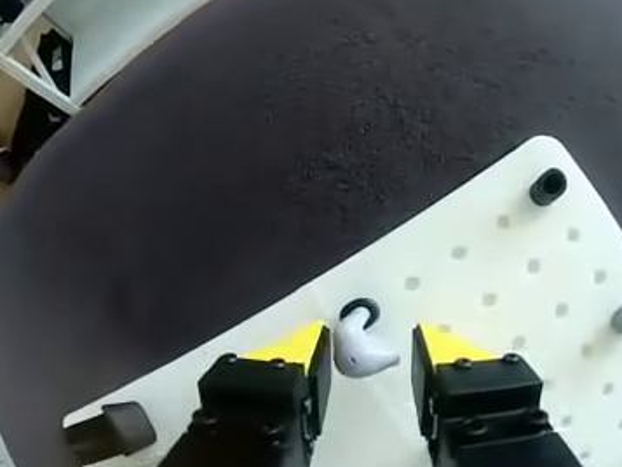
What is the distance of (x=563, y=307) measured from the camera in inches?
4.23

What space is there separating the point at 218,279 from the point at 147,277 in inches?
1.67

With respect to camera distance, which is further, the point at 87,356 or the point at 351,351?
the point at 87,356

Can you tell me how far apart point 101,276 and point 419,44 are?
7.85 inches

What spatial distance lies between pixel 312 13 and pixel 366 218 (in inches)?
4.55

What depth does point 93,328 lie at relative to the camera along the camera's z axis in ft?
0.571

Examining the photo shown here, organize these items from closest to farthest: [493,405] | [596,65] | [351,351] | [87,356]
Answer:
[493,405] < [351,351] < [596,65] < [87,356]

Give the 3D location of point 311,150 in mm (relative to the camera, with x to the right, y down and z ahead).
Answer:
(0, -35, 153)

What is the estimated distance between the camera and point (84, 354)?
0.174m

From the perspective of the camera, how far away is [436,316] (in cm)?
12.1

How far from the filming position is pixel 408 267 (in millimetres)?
127

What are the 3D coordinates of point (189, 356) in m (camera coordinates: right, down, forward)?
(-0.054, 0.053, 0.147)

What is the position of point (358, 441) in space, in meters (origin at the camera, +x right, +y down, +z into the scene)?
(0.014, 0.078, 0.121)

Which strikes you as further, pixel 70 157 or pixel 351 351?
pixel 70 157

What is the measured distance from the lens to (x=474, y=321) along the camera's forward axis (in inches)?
4.60

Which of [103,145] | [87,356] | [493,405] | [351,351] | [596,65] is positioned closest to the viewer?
[493,405]

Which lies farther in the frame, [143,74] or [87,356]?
[143,74]

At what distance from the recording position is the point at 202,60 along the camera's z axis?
0.184m

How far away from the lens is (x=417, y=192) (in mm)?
137

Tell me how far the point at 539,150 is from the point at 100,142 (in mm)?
235

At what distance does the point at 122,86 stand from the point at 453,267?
0.219 meters

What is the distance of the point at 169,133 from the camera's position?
0.180 metres

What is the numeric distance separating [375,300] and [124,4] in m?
1.673
